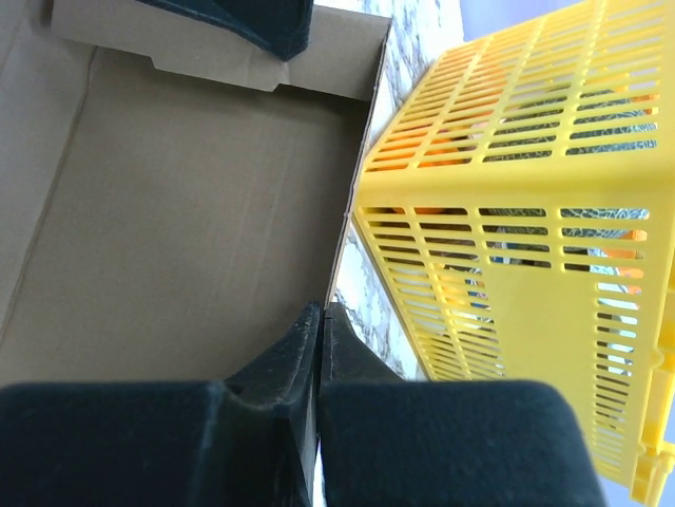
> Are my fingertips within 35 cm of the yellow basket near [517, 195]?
yes
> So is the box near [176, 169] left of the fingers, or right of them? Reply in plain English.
Left, as far as I can tell.
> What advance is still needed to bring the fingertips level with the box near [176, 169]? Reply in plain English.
5 cm.
